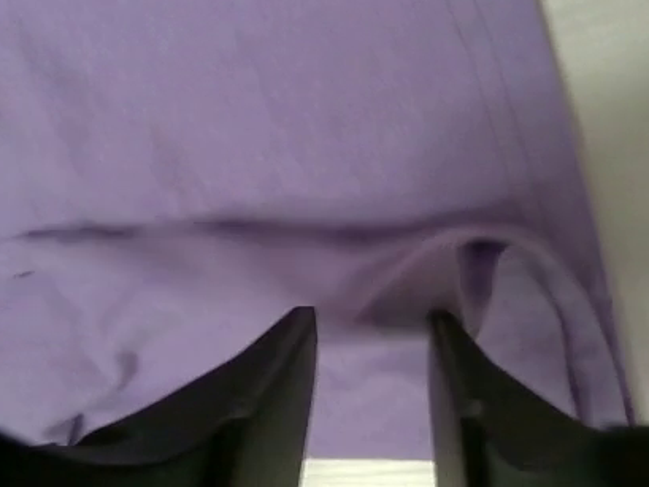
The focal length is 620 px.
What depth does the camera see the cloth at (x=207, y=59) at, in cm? 19.2
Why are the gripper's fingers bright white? They aren't white; the gripper's fingers are dark, close to black.
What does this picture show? A rumpled, partly folded purple cloth lies on a pale surface, with two dark gripper fingers reaching in from the bottom of the view.
